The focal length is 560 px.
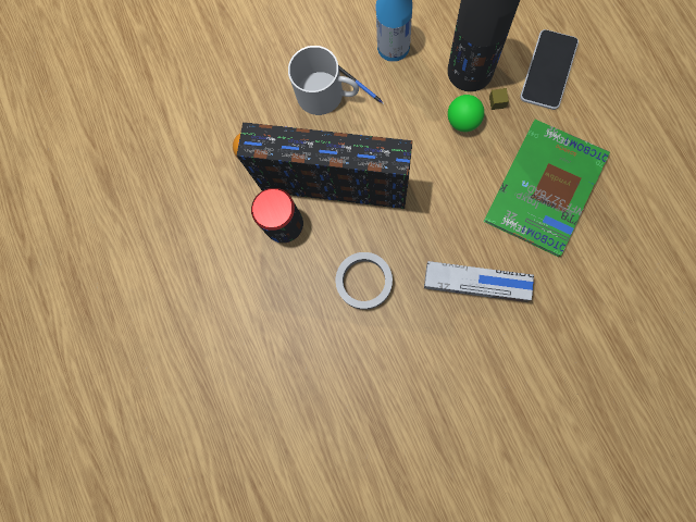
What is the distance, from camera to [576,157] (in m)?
1.021

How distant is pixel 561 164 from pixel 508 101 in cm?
15.1

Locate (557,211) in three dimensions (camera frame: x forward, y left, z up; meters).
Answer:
(1.005, -0.374, 0.089)

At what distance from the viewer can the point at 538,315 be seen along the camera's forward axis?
0.988 meters

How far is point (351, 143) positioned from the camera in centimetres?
87.3

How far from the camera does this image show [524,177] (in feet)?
3.350

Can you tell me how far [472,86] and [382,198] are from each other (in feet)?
0.928

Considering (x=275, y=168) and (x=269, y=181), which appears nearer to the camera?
(x=275, y=168)

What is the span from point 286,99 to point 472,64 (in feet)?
1.175

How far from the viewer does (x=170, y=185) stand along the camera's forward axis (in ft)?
3.552

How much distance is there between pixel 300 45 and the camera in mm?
1117

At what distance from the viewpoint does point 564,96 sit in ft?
3.473

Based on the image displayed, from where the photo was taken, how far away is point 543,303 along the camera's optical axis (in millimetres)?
991

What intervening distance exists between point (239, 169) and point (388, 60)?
1.177ft

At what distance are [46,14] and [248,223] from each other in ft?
2.087

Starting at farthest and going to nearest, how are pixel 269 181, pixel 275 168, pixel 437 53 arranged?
pixel 437 53, pixel 269 181, pixel 275 168

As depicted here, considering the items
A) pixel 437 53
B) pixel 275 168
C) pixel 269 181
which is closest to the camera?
pixel 275 168

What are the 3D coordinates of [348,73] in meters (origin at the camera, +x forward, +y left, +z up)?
(1.092, -0.001, 0.364)

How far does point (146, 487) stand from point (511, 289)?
72.3 cm

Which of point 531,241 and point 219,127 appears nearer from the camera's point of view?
point 531,241

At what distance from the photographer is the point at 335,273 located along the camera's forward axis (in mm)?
1028

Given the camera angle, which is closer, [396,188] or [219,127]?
[396,188]

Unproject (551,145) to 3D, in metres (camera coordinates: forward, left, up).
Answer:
(1.029, -0.373, 0.212)
